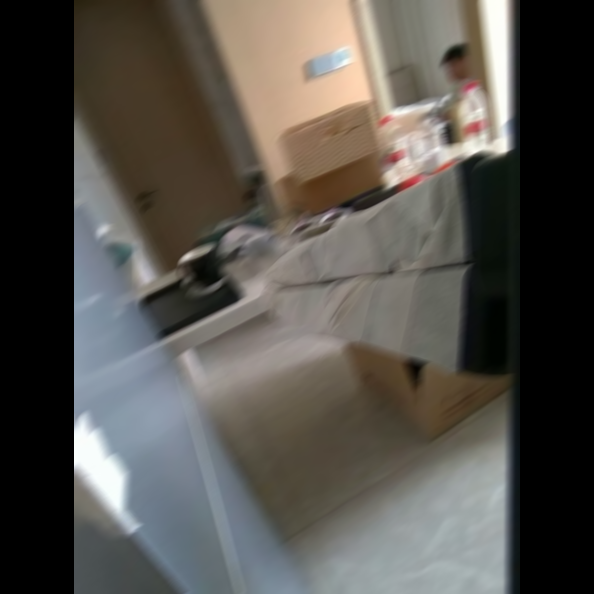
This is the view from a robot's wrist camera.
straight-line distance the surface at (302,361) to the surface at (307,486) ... 0.79 meters
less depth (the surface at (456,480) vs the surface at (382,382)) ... The surface at (456,480)
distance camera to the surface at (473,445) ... 1.33 meters
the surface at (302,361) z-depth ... 2.13 meters
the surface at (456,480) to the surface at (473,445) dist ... 0.15 meters
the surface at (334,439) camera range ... 1.58 meters
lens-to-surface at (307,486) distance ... 1.43 meters
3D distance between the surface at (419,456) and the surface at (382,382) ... 0.38 meters
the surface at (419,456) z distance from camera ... 1.38 meters
